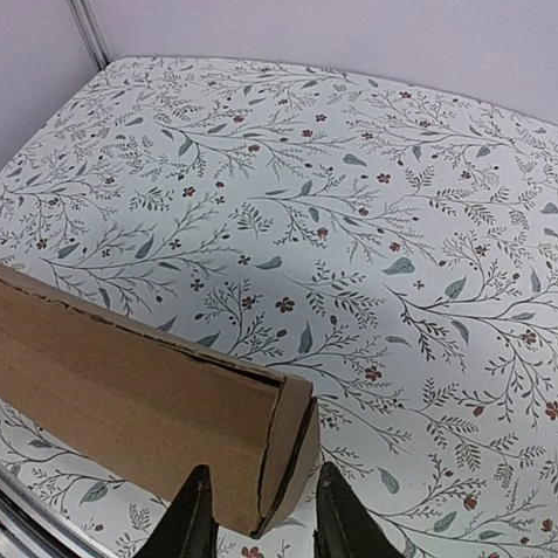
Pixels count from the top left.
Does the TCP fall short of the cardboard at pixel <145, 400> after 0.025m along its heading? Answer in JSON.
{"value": true}

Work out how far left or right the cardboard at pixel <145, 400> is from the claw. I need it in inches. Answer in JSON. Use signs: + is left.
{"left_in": 1.9}

